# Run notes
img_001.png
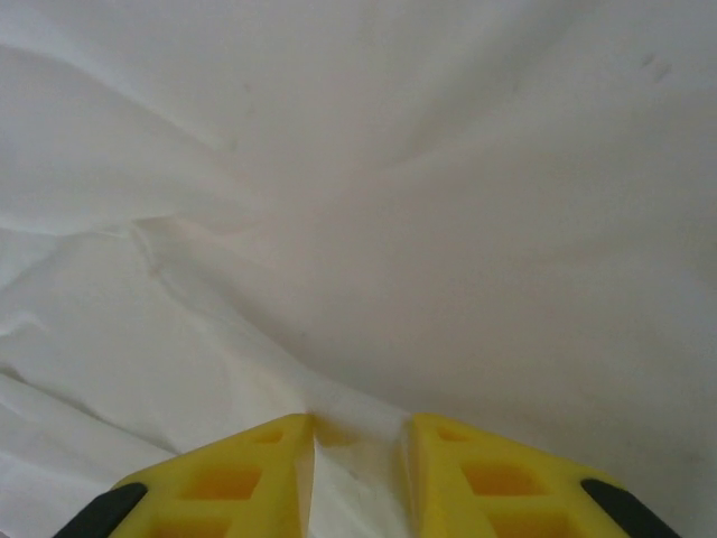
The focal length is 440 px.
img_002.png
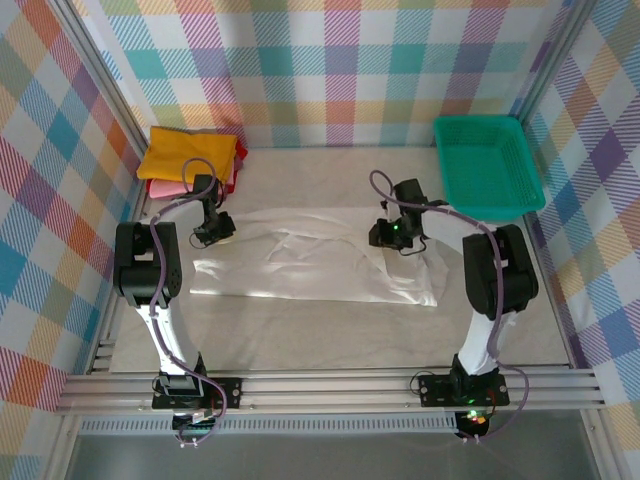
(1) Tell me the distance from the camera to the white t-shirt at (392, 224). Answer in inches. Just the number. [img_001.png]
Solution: 4.5
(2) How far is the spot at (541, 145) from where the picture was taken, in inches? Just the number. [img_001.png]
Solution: 3.8
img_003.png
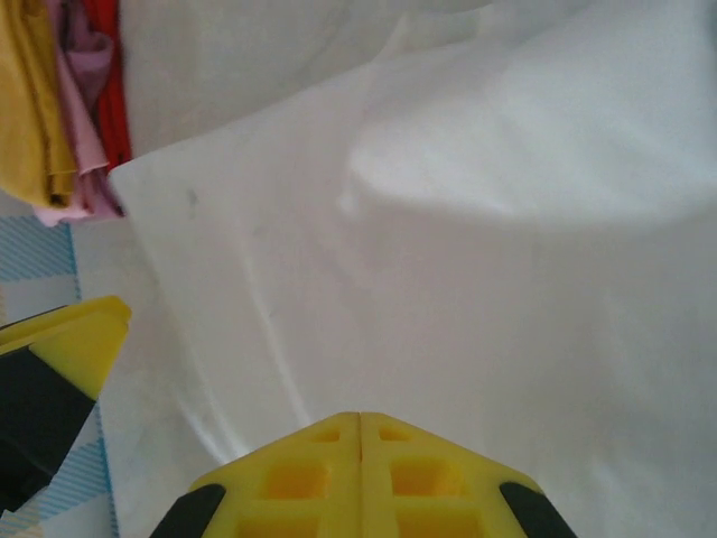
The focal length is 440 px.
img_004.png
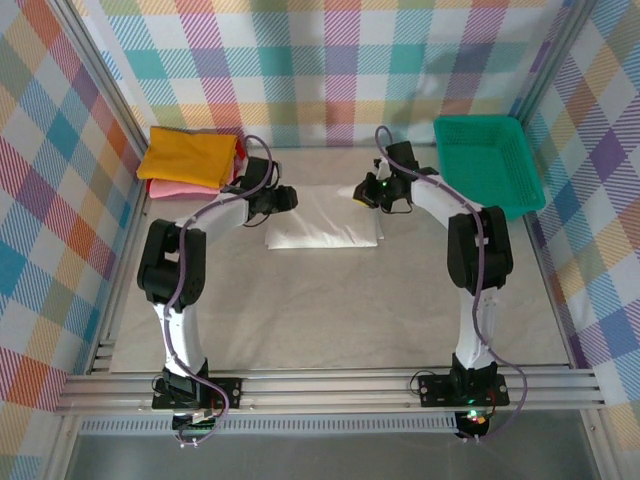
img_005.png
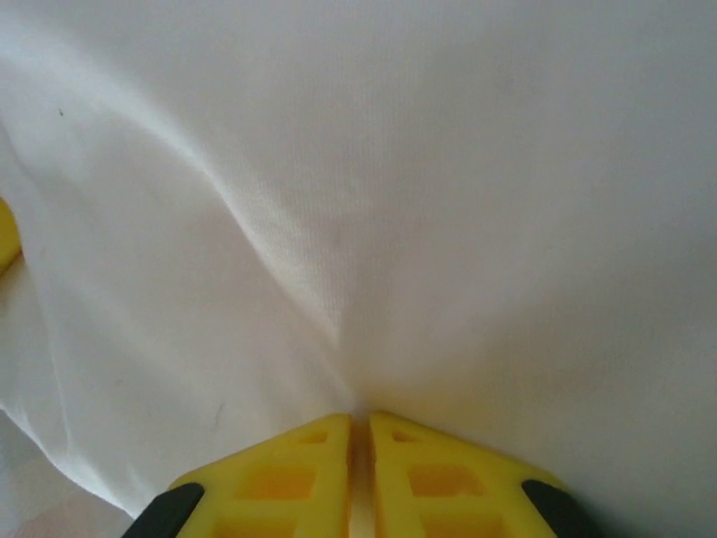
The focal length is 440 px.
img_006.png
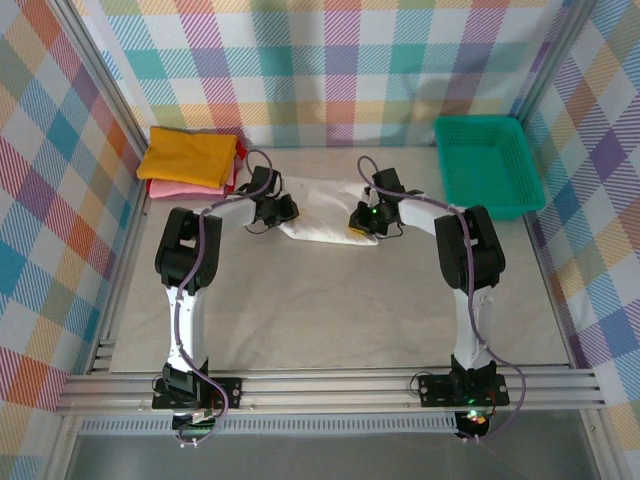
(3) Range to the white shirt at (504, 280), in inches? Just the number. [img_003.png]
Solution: 6.3
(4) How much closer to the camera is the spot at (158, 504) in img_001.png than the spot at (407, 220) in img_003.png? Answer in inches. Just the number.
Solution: 5.1
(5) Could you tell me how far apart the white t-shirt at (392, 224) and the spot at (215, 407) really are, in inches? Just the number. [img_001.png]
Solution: 3.7
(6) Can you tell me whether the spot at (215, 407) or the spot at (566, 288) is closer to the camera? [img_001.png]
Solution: spot at (566, 288)
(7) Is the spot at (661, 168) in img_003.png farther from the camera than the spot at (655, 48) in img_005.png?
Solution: yes
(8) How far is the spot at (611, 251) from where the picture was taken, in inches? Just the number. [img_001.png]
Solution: 3.7
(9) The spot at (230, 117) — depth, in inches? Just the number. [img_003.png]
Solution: 10.7
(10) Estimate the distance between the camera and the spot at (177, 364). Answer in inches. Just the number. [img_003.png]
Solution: 15.1
